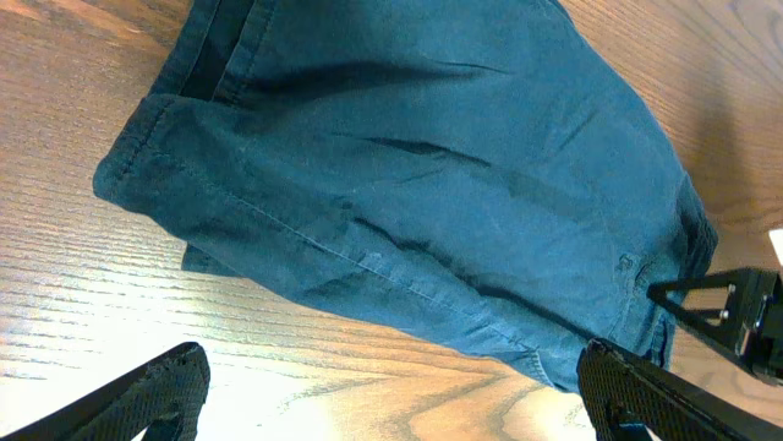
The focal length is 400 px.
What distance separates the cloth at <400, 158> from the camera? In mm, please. 268
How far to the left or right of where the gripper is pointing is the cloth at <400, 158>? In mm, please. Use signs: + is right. +4
